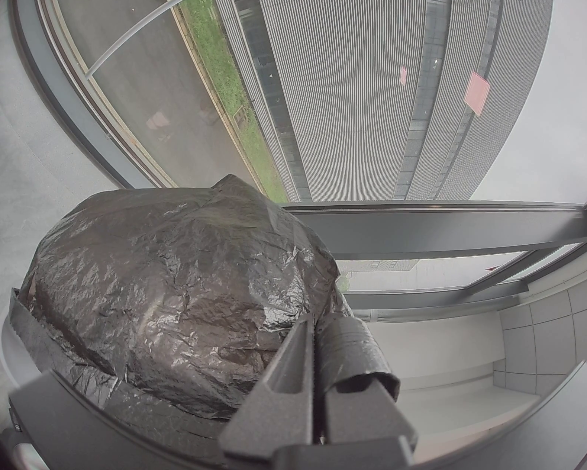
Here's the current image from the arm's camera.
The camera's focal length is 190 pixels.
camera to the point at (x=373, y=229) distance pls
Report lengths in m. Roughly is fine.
0.53 m.

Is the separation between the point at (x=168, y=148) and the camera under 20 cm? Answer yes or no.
No.

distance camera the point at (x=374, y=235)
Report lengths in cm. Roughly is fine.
52 cm.

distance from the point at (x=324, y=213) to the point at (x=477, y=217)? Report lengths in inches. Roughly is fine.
21 in.

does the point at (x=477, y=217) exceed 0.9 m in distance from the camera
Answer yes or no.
No.

